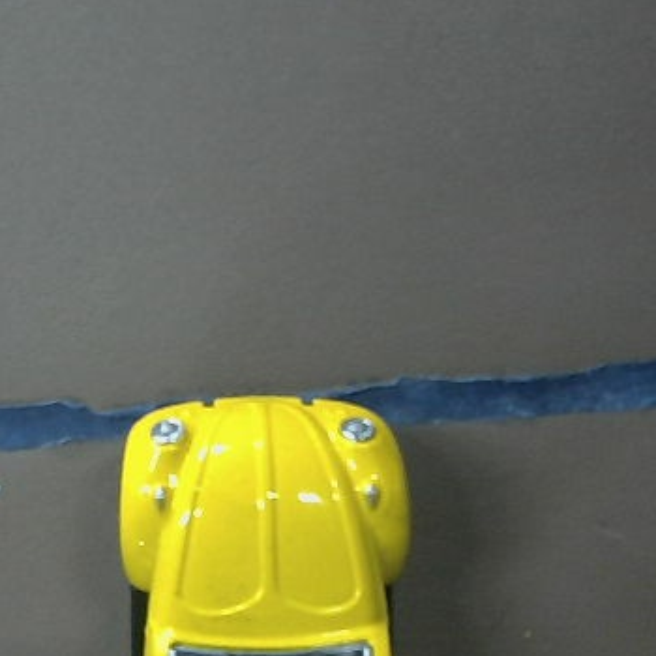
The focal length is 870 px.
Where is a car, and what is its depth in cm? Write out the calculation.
Location: (267, 503)
Endpoints: (122, 561), (403, 561)
Size in the image = 403 − 122 = 281 px
Actual size ≈ 4.4 cm
Depth = focal length × actual size ÷ size in the image = 870 × 4.4 ÷ 281 = 13.6 cm
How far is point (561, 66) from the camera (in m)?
0.177
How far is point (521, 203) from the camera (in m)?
0.176
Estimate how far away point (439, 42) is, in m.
0.179
